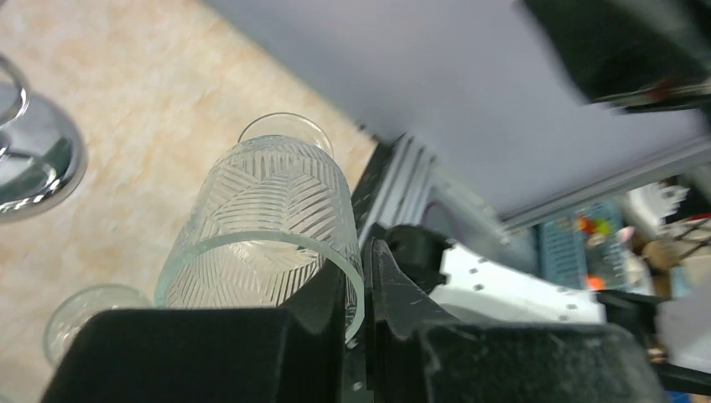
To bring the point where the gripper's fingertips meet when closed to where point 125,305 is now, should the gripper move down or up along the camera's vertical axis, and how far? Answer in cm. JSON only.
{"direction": "down", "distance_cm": 8.6}

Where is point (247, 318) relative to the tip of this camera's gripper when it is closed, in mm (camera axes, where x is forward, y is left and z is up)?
(-113, 11, 8)

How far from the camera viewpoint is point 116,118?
0.428 meters

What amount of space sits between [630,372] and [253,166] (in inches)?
5.12

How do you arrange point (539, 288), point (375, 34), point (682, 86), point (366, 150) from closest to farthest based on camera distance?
point (682, 86) < point (539, 288) < point (375, 34) < point (366, 150)

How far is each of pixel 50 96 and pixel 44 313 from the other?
236 mm

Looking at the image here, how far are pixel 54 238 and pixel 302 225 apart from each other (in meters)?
0.370

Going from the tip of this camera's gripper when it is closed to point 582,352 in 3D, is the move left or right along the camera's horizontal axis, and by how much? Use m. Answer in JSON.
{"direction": "right", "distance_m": 0.019}

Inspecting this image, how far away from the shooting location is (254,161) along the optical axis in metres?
0.143

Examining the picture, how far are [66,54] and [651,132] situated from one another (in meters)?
0.802

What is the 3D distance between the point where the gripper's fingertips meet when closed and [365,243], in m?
0.404

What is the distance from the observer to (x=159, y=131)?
45.2cm

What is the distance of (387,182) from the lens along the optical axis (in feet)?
2.081

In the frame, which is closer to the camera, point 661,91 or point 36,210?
point 661,91

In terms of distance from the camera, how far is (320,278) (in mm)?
102

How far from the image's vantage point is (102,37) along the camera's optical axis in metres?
0.456

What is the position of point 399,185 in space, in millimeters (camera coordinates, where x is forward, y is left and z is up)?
(647, -68, 28)

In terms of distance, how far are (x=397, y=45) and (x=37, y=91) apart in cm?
47.5

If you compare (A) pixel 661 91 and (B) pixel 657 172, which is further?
(B) pixel 657 172

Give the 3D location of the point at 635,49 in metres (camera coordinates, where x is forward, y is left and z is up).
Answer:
(0.177, -0.135, 0.075)

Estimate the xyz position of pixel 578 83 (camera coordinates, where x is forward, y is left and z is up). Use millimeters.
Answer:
(222, -134, 73)

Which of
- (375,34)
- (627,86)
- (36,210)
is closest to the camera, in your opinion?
(627,86)

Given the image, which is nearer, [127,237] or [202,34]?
[127,237]

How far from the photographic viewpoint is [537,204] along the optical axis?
72.7cm

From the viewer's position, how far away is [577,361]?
31 mm

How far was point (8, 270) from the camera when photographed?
329 mm

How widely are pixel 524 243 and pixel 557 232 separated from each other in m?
0.095
